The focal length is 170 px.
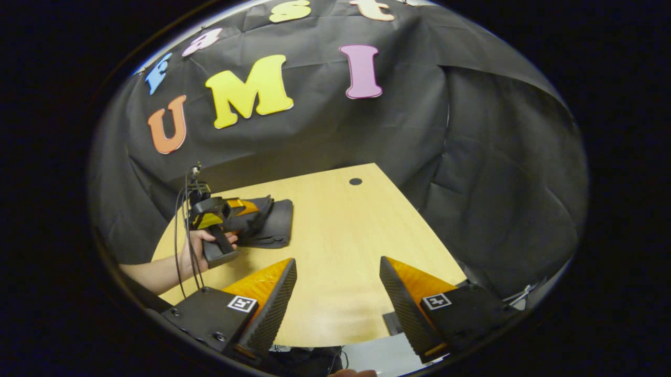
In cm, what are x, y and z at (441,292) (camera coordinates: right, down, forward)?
(6.8, 7.4, 7.5)

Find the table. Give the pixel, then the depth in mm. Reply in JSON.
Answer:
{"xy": [341, 225], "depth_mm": 505}

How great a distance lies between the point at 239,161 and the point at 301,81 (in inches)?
17.99

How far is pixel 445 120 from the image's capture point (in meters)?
0.663

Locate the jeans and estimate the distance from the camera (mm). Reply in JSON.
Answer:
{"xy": [272, 222], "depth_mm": 515}

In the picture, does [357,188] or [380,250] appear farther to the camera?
[357,188]

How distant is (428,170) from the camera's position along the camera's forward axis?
852 millimetres

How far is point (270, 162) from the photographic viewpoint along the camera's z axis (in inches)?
27.24

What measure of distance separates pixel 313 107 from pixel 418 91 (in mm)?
479

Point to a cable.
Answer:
(187, 231)

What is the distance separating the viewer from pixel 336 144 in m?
0.709

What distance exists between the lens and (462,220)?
0.790 metres

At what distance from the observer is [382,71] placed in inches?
19.30

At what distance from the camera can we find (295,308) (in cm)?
28.6

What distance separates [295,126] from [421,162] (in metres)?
0.655

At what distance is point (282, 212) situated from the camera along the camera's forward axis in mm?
559

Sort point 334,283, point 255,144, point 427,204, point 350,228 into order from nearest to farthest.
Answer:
point 334,283, point 350,228, point 255,144, point 427,204

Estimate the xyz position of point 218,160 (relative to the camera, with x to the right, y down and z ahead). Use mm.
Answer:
(-528, -164, 606)

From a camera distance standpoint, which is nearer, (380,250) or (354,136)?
(380,250)

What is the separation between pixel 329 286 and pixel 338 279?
30 mm
